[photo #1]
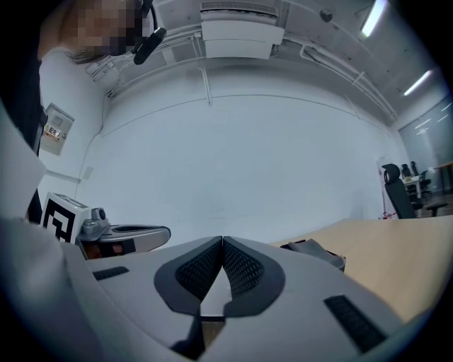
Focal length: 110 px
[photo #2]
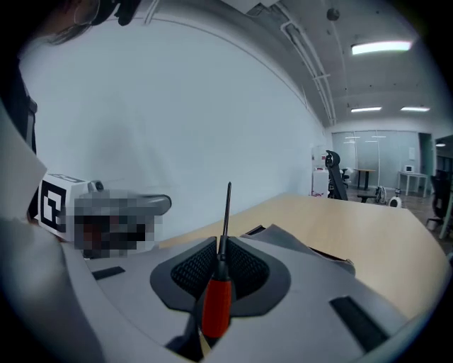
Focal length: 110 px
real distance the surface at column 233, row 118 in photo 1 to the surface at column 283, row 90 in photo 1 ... 798 millimetres.
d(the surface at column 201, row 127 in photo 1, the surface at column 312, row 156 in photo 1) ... 985 millimetres.
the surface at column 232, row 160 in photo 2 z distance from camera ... 566 millimetres.
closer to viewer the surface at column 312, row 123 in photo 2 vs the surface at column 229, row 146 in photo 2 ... The surface at column 229, row 146 in photo 2.
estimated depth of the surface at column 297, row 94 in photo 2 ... 1201 millimetres.
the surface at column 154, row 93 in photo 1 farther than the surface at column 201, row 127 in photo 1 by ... 128 millimetres.
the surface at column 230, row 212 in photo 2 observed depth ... 571 millimetres.
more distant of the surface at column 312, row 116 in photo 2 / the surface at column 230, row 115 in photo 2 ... The surface at column 312, row 116 in photo 2.
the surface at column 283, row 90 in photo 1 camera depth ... 928 millimetres.
